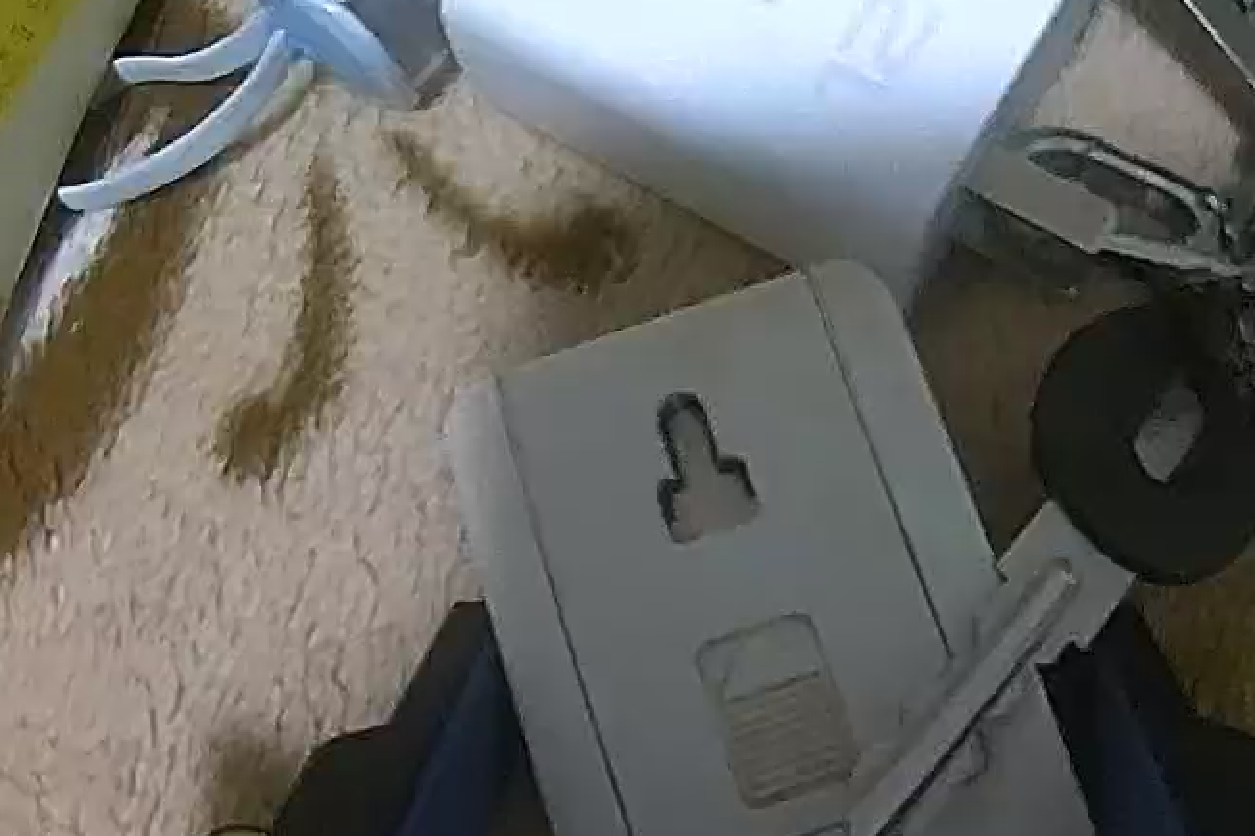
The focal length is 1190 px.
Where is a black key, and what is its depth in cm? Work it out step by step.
Pixel: (1154, 448)
Edge pixels: (1061, 346), (1244, 549)
Size in pixels = sqrt((1244 - 1061)**2 + (549 - 346)**2) = 273 px
Physical size ~ 2.9 cm
Distance from the camera = focal length * physical size / size in pixels = 1190 * 2.9 / 273 = 12.6 cm
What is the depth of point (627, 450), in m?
0.113
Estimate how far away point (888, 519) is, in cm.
10.8
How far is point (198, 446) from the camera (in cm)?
13.1
